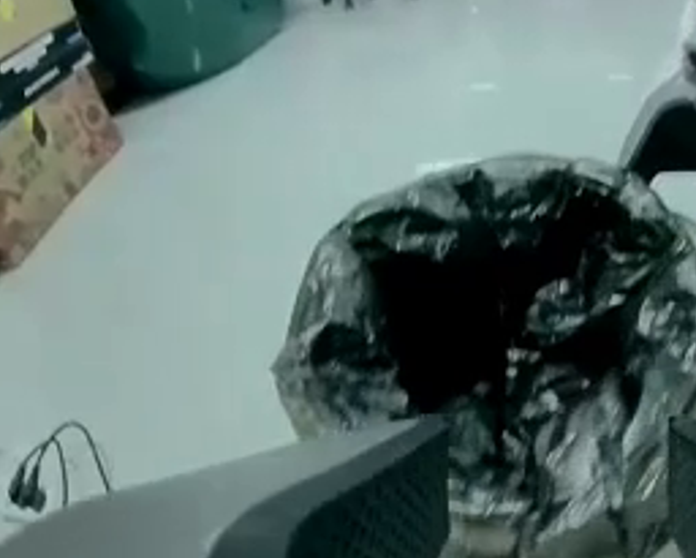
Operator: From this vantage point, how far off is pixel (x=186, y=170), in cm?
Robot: 121.0 cm
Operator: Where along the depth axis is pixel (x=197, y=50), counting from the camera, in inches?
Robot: 68.2 in
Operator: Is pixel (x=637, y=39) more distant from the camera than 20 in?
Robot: yes
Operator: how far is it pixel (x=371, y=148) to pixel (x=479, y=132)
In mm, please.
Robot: 262 mm
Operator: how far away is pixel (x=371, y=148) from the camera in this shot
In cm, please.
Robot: 97.8 cm
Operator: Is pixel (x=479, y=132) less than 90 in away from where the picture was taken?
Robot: yes
